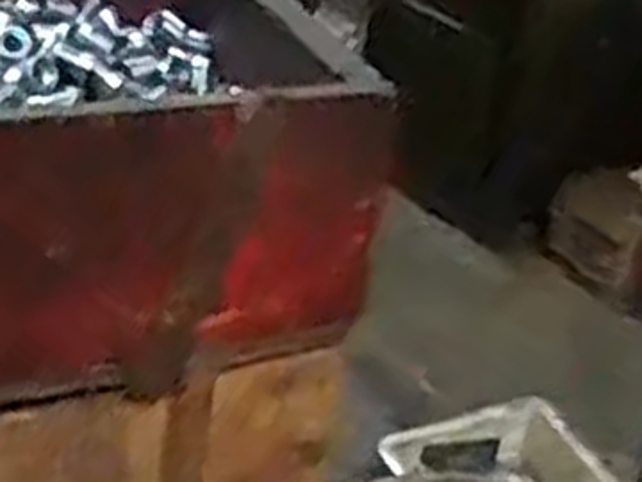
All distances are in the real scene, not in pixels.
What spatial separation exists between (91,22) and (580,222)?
6.487ft

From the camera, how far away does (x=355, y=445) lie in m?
0.89

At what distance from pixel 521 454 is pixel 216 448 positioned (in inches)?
9.94

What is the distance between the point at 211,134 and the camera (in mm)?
614

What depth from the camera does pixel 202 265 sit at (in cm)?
66.6

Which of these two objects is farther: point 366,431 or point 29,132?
point 366,431

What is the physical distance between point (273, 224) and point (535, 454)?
0.31 m

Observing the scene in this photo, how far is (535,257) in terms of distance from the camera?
8.816 ft

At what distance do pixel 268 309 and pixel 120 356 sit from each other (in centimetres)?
8.6

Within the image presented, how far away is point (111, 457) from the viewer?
0.70 meters

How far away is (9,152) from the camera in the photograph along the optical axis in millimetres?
581

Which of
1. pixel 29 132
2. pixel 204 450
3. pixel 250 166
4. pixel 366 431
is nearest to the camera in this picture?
pixel 29 132

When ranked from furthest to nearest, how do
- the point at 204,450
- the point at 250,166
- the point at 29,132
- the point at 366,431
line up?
1. the point at 366,431
2. the point at 204,450
3. the point at 250,166
4. the point at 29,132

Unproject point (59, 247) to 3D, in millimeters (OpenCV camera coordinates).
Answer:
(-123, 3, 617)

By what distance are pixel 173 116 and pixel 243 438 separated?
215 mm

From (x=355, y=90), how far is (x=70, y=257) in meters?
0.16

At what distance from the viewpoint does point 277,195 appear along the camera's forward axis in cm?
66.6

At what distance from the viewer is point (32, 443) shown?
0.67m

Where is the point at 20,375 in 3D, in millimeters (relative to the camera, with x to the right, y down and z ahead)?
(-147, 66, 646)

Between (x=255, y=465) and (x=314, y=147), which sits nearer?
(x=314, y=147)

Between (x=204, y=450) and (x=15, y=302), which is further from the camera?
(x=204, y=450)

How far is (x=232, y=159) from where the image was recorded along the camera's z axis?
2.069ft

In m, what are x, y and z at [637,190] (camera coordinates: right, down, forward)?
(0.610, -0.100, 2.588)
